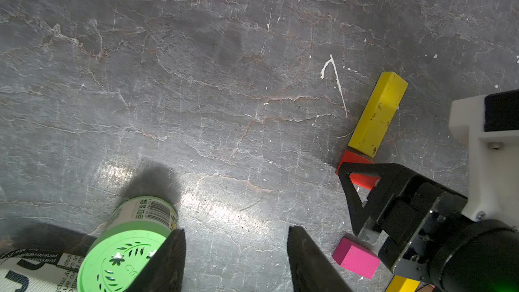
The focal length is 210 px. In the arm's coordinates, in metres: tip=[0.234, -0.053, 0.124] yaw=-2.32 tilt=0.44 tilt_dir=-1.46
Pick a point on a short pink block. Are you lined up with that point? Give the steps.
Short pink block: pixel (353, 257)
Where the gripper would land: (203, 164)
Offset right in the image ≈ 0.176 m
Offset up in the image ≈ -0.123 m
Image right, in the arm's axes = (cos(yaw), sin(yaw)) = (cos(-2.32), sin(-2.32)) = (-0.681, -0.732)
Image up, in the arm's axes = (-sin(yaw), cos(yaw)) = (0.732, -0.681)
Move = offset right · image right + offset up · image up = 0.176 · (-0.681, -0.732) + (-0.123) · (0.732, -0.681) = (-0.210, -0.045) m
Goal = tip + move = (0.234, -0.053) + (-0.210, -0.045) = (0.024, -0.098) m
Distance to move = √((-0.210)² + (-0.045)²) = 0.215 m
Lined up (within 0.02 m)? 0.215 ≥ 0.02, so no
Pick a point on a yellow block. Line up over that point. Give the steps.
Yellow block: pixel (390, 87)
Where the gripper would land: (203, 164)
Offset right in the image ≈ 0.205 m
Offset up in the image ≈ 0.068 m
Image right, in the arm's axes = (cos(yaw), sin(yaw)) = (cos(-2.32), sin(-2.32)) = (-0.681, -0.732)
Image up, in the arm's axes = (-sin(yaw), cos(yaw)) = (0.732, -0.681)
Move = offset right · image right + offset up · image up = 0.205 · (-0.681, -0.732) + 0.068 · (0.732, -0.681) = (-0.090, -0.196) m
Goal = tip + move = (0.234, -0.053) + (-0.090, -0.196) = (0.144, -0.249) m
Distance to move = √((-0.090)² + (-0.196)²) = 0.216 m
Lined up before the move (within 0.02 m)? 0.216 ≥ 0.02, so no
